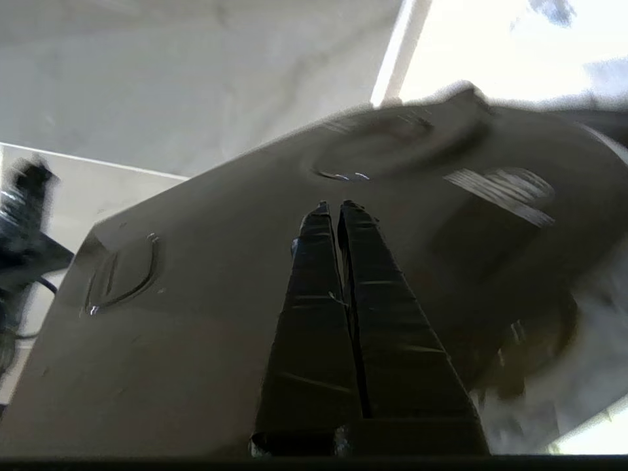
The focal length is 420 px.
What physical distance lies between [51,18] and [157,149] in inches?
8.79

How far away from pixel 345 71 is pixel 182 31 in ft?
0.900

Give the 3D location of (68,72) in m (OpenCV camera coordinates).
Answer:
(-0.357, -0.237, 0.610)

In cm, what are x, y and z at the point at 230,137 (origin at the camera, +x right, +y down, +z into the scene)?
(-14.3, -16.9, 73.1)

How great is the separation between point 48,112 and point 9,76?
0.064 meters

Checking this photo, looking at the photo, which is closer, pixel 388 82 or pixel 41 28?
pixel 41 28

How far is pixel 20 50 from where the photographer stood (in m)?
0.582

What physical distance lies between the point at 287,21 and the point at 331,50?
0.088 meters

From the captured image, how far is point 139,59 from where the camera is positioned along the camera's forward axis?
0.635m

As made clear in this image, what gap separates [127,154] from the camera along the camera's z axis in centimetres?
68.4

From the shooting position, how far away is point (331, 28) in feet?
2.302

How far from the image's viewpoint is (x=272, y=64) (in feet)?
2.293

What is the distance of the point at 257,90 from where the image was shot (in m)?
0.710

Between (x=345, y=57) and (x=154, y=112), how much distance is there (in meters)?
0.333

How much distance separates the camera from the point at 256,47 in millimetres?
681

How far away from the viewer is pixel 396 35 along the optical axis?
0.723 m

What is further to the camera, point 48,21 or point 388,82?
point 388,82

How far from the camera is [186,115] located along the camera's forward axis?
69.1 cm

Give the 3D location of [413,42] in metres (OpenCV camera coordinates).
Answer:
(0.167, -0.324, 0.713)

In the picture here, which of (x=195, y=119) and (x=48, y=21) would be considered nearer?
(x=48, y=21)

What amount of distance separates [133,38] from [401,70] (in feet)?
1.417
